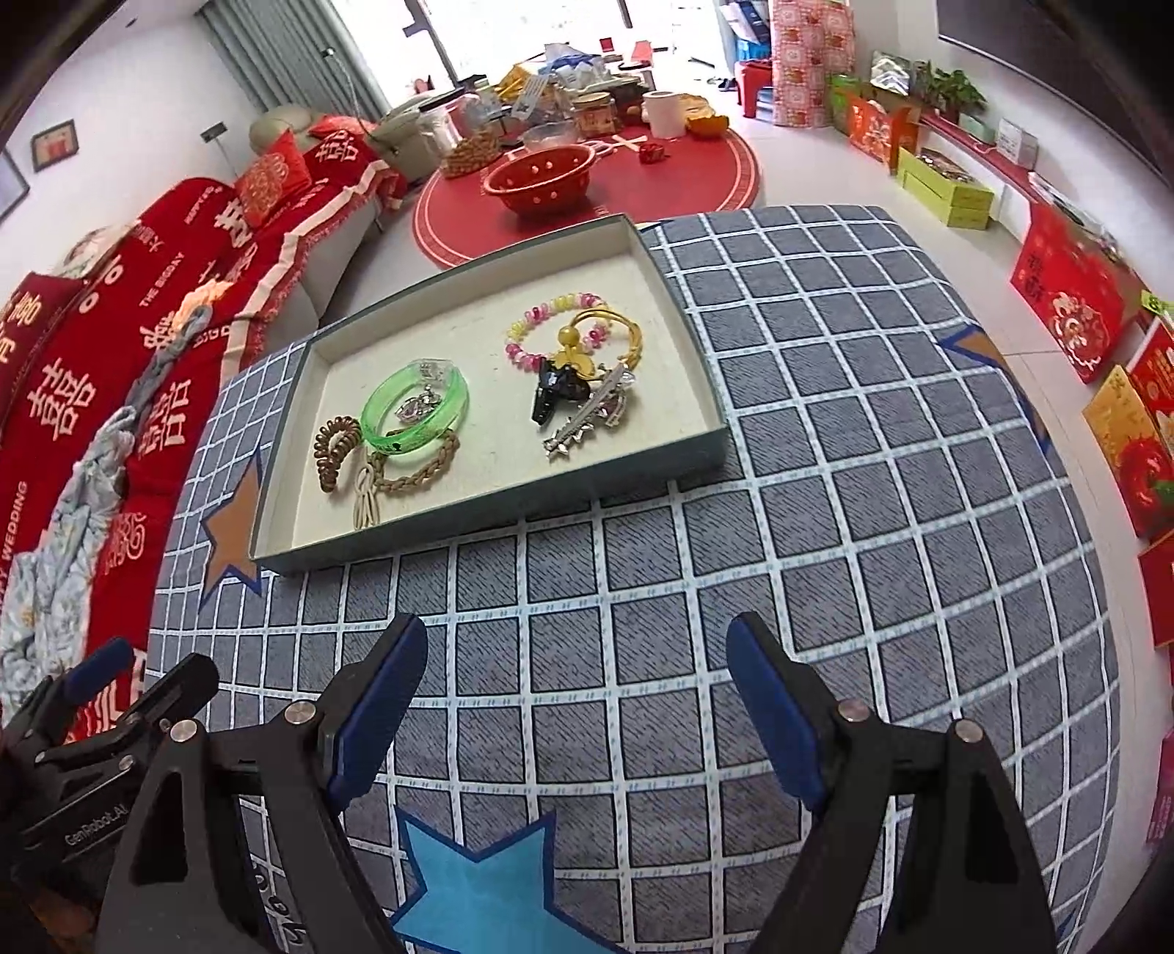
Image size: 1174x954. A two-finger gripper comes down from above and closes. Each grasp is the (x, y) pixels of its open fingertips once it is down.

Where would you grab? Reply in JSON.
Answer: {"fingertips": [[519, 385], [654, 326]]}

